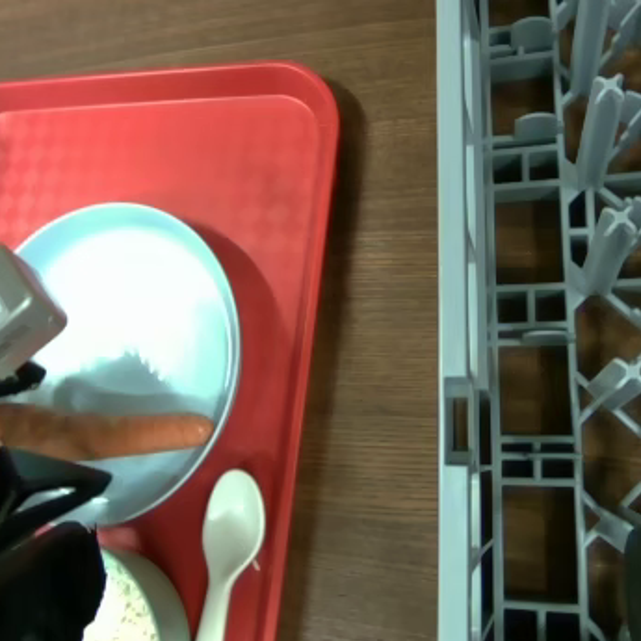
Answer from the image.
How far must I push the gripper forward so the fingertips line up with the red tray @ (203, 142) in m? 0.313 m
Is the gripper going to be short of the plate @ (142, 359) even after moving 0.2 m in the direction it points? Answer yes or no. Yes
How big is the sideways gap from the hand to the plate @ (142, 359), and which way in m? Left: 0.126 m
How much do I need to move up or down, in my own frame, to center the gripper on the red tray in m? Up: 0.024 m
